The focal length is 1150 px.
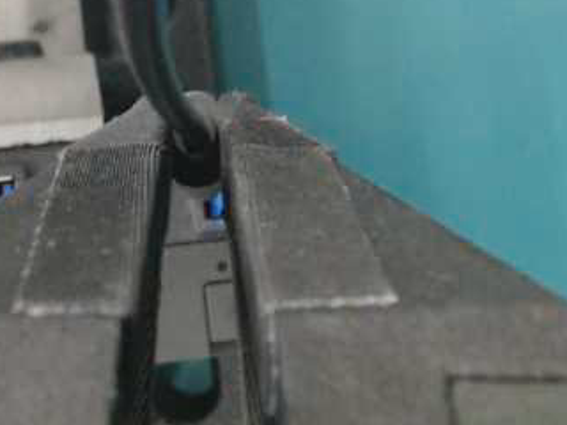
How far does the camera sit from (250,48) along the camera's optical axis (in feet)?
0.958

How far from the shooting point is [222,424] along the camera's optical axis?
268 millimetres

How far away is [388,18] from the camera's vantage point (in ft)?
0.983

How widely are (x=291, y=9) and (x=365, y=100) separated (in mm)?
30

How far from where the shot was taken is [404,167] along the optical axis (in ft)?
0.972

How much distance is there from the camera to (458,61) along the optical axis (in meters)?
0.302

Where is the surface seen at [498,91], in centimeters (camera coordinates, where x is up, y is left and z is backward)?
(3.2, -5.6, -30.3)

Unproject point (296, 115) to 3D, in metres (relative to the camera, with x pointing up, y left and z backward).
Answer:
(0.025, -0.003, -0.292)

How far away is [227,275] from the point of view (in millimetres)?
228

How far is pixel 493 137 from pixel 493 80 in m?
0.015

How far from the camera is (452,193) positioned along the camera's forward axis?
29.8 centimetres

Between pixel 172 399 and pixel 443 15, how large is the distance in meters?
0.121

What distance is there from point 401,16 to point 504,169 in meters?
0.047

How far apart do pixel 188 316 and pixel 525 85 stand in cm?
12.5

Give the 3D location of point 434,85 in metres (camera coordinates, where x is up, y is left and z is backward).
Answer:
(0.033, -0.039, -0.300)

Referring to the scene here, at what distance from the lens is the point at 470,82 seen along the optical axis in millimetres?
302

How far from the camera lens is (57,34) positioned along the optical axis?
253 mm
